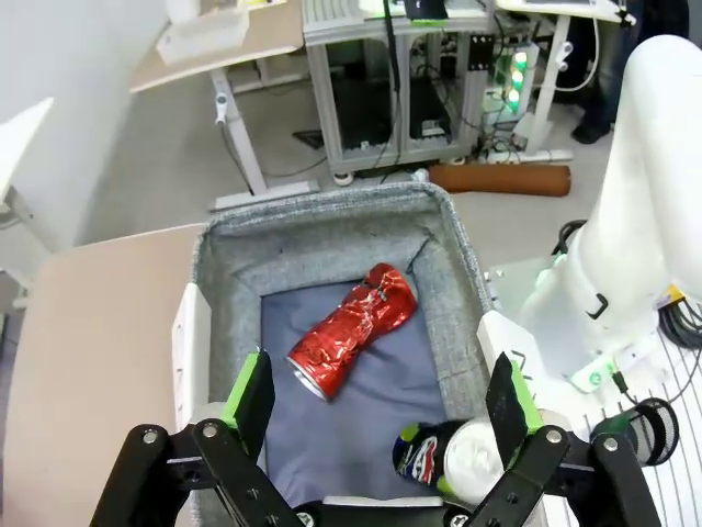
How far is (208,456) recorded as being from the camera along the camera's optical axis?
0.290ft

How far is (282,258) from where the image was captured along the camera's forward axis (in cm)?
38.8

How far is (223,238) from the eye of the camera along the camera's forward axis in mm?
359

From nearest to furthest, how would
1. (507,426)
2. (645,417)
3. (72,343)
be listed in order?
(507,426), (645,417), (72,343)

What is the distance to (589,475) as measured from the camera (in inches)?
3.30

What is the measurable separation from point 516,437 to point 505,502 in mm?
35

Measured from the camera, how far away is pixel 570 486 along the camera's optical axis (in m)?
0.09

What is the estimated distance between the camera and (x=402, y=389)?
0.36 m

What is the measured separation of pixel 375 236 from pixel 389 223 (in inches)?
0.80

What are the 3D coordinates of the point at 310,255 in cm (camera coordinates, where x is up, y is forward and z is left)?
(1.7, 39.1, 3.1)

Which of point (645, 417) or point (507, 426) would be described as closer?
point (507, 426)

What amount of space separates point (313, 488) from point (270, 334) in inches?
6.20

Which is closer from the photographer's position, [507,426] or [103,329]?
[507,426]

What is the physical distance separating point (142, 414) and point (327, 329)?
0.685 feet

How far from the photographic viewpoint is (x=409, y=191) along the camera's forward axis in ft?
1.14

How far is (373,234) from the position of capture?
15.08 inches

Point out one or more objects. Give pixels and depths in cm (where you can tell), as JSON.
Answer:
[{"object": "crushed red can", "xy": [352, 331], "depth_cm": 37.2}, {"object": "basket", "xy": [318, 225], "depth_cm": 36.6}, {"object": "dark can", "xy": [449, 453]}]

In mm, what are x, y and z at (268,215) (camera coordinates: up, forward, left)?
(50, 348, 66)
